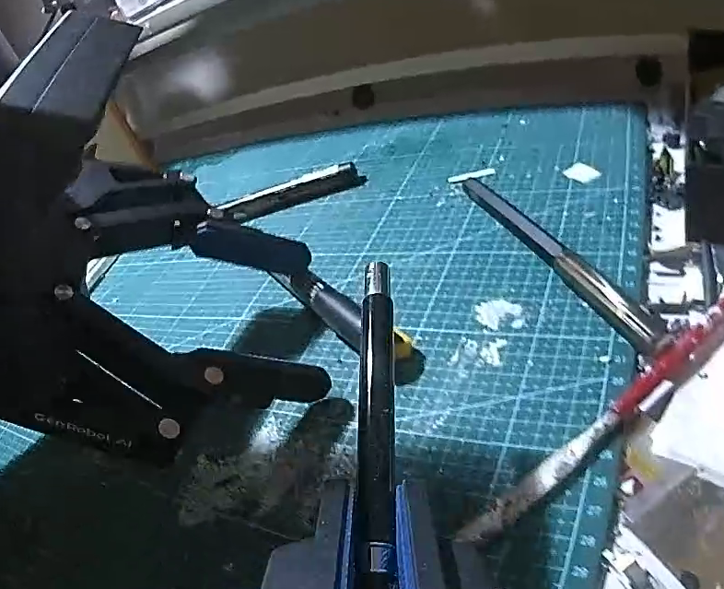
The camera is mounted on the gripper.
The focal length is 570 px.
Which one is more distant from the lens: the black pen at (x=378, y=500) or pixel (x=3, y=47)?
pixel (x=3, y=47)

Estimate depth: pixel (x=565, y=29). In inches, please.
14.4 in

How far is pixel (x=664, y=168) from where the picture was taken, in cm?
26.3 cm

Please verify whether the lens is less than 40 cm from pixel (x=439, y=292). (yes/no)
yes

